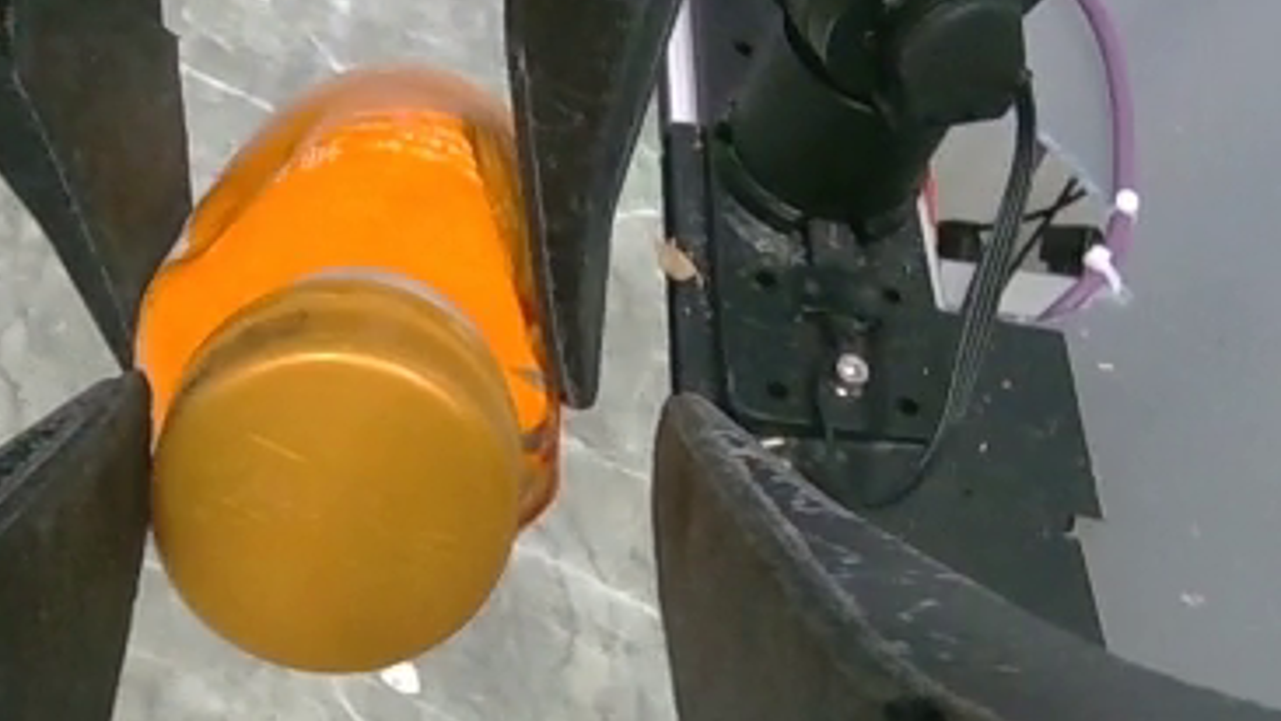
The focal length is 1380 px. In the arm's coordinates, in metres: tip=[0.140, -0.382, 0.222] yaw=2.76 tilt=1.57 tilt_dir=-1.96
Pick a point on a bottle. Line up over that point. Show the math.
Bottle: at (341, 348)
Spot straight below the gripper: (403, 423)
Offset right in the image ≈ -0.007 m
Offset up in the image ≈ -0.001 m
Image right, in the arm's axes = (cos(yaw), sin(yaw)) = (cos(2.76), sin(2.76)) = (-0.928, 0.372)
Image up, in the arm's axes = (-sin(yaw), cos(yaw)) = (-0.372, -0.928)
Move = offset right × image right + offset up × image up = -0.007 × (-0.928, 0.372) + (-0.001) × (-0.372, -0.928) = (0.007, -0.002) m
New position = tip + move = (0.140, -0.382) + (0.007, -0.002) = (0.147, -0.384) m
Distance to move = √(0.007² + (-0.002)²) = 0.007 m
Lined up to begin with (within 0.02 m)? 0.007 < 0.02, so yes
